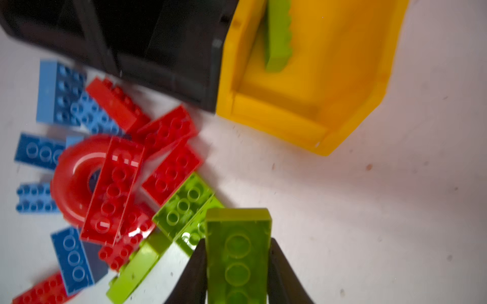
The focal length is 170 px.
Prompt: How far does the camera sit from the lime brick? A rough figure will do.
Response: The camera is 9 centimetres from the lime brick.

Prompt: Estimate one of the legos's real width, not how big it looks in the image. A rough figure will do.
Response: I'd estimate 3 centimetres.

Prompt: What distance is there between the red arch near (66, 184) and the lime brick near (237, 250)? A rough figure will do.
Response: About 19 centimetres.

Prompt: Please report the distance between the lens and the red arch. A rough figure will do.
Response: Approximately 17 centimetres.

